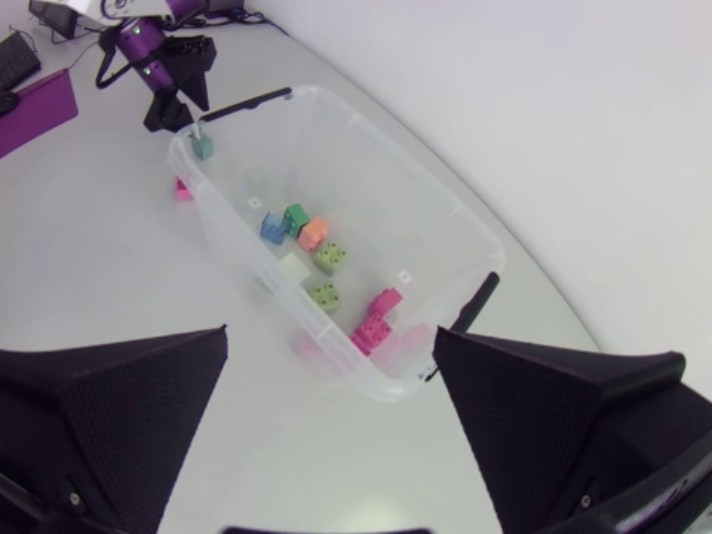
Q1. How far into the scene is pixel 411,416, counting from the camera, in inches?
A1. Roughly 15 in.

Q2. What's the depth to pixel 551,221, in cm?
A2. Roughly 54 cm.

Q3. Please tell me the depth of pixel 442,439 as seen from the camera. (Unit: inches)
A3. Roughly 15 in.

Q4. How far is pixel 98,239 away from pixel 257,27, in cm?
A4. Roughly 73 cm.

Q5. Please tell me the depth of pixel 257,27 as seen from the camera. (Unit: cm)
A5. Roughly 72 cm.

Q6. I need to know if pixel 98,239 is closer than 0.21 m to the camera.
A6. No.

